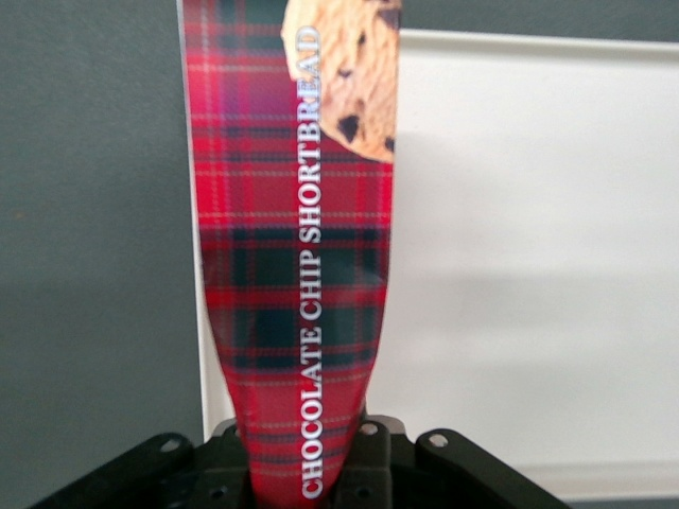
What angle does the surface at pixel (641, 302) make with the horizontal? about 0°
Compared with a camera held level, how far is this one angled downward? about 78°
